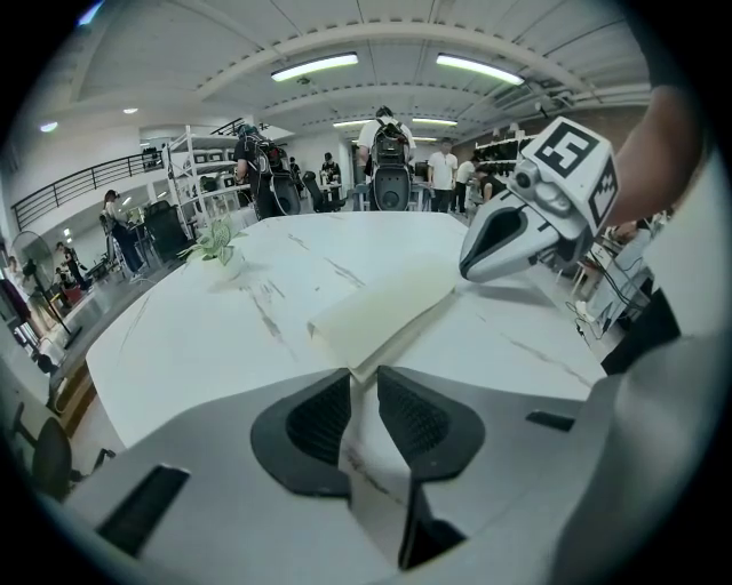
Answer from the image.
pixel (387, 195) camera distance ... 1352 mm
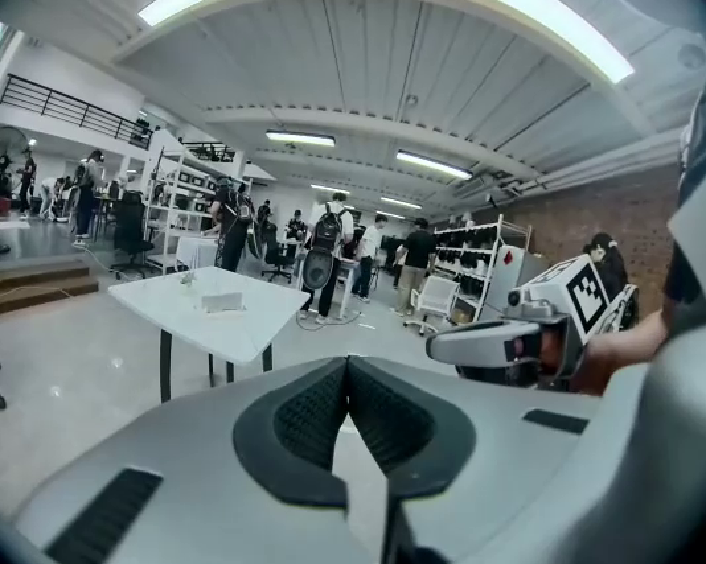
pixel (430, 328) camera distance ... 3046 mm
